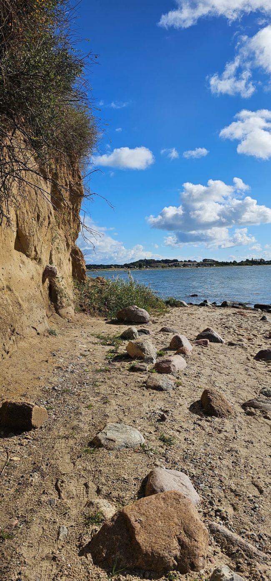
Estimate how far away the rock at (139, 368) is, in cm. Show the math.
Edge pixels: (128, 368), (148, 369)
Physical span ≈ 33.5 cm
Apparent span = √((148 − 128)² + (369 − 368)²) = 20 px
Focal length ≈ 350 px
Depth = focal length × physical span / apparent span = 350 × 33.5 / 20 = 586.2 cm
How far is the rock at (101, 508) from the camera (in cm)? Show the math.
Edge pixels: (89, 500), (111, 517)
Physical span ≈ 21.9 cm
Apparent span = √((111 − 89)² + (517 − 500)²) = 28 px
Depth = focal length × physical span / apparent span = 350 × 21.9 / 28 = 273.7 cm
